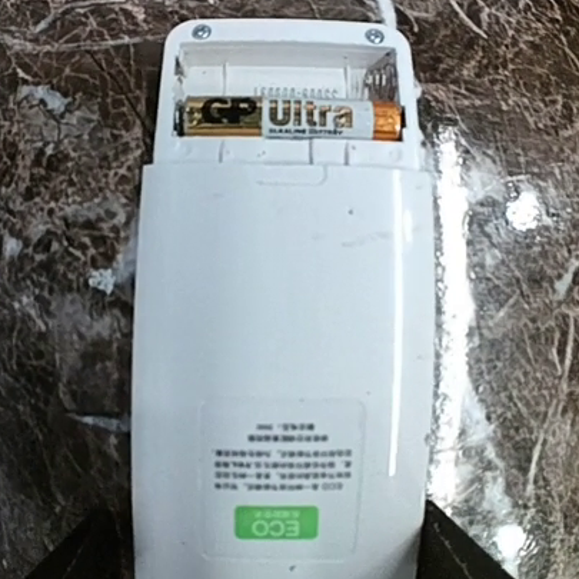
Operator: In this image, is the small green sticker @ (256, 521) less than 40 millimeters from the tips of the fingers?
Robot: Yes
